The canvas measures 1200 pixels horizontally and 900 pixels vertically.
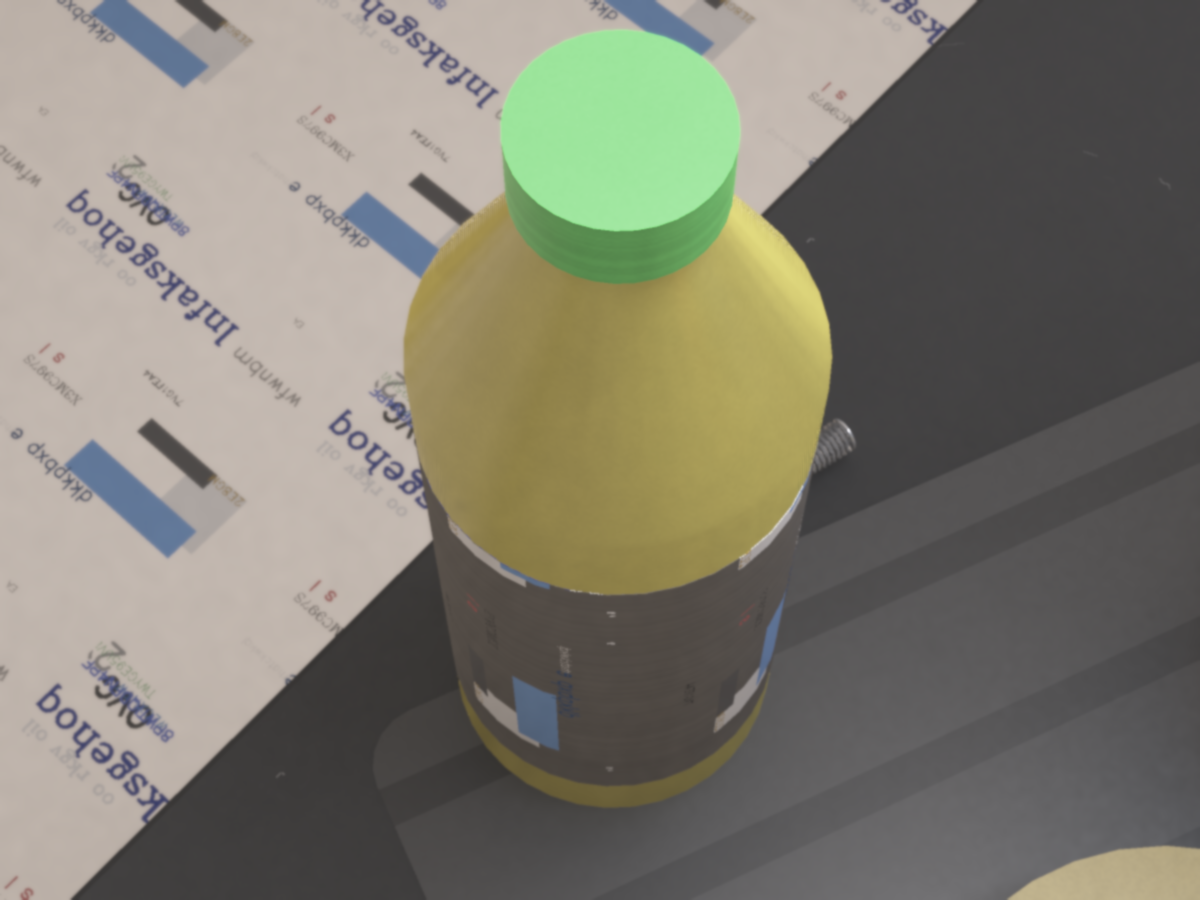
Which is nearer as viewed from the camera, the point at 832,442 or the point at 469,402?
the point at 469,402

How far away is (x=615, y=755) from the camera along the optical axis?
0.400 metres

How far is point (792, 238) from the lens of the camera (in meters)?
0.488

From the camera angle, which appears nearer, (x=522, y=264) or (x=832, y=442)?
(x=522, y=264)

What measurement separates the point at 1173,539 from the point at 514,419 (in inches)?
8.05

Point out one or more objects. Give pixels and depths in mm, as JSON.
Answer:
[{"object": "bottle", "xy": [616, 427], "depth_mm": 297}]

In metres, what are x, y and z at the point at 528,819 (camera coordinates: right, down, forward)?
(-0.014, 0.073, 0.430)

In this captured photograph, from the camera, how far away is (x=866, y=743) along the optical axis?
0.436 metres

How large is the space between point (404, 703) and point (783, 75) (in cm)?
115.6

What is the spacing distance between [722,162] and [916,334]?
0.215 m

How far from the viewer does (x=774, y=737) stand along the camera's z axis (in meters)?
0.437

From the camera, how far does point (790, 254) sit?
12.69 inches

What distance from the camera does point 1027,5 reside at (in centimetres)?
51.5

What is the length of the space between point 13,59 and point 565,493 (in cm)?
133.7

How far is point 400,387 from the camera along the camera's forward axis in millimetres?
1432

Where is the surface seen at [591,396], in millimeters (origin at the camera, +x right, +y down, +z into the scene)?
(-1, -7, 294)

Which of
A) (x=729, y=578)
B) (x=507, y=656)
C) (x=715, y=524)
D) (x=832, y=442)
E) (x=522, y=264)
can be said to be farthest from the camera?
(x=832, y=442)

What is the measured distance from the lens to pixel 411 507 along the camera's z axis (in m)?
1.394
